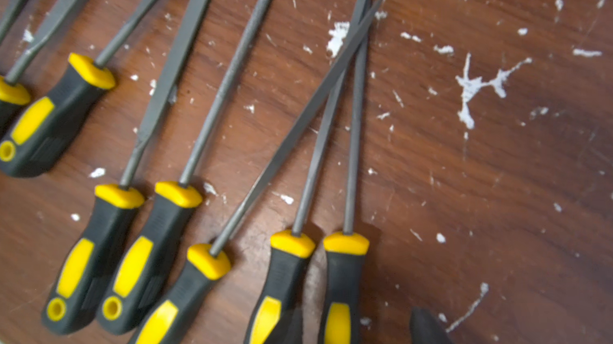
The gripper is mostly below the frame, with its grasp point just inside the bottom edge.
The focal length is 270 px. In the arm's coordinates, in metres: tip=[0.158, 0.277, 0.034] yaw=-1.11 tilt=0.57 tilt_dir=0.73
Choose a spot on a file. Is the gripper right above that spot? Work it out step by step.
File: at (339, 305)
Going straight down, the gripper lands at: (355, 321)
Gap right in the image ≈ -0.006 m
Gap up in the image ≈ 0.005 m
Image right, in the arm's axes = (cos(yaw), sin(yaw)) = (cos(-1.11), sin(-1.11)) = (0.445, -0.896)
Image up, in the arm's axes = (-sin(yaw), cos(yaw)) = (0.896, 0.445)
Move = gap right × image right + gap up × image up = -0.006 × (0.445, -0.896) + 0.005 × (0.896, 0.445) = (0.002, 0.008) m
Target = tip + move = (0.158, 0.277) + (0.002, 0.008) = (0.160, 0.285) m
Length of the move = √(0.002² + 0.008²) = 0.008 m
Lined up (within 0.02 m)? 0.008 < 0.02, so yes
